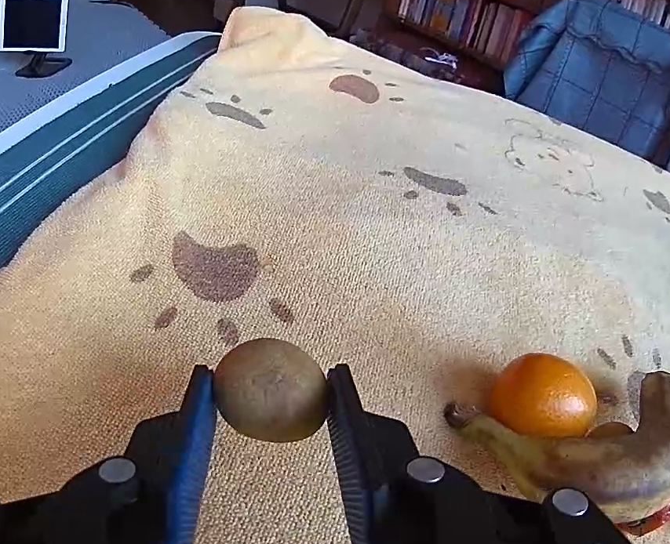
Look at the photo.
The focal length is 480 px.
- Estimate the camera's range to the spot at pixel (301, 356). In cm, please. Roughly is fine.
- Close to 12 cm.
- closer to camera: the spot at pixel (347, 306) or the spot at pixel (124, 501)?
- Should be the spot at pixel (124, 501).
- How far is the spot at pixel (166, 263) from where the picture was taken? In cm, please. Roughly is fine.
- 20 cm from the camera.
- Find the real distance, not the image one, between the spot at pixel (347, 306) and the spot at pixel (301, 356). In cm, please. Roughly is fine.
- It's about 9 cm.
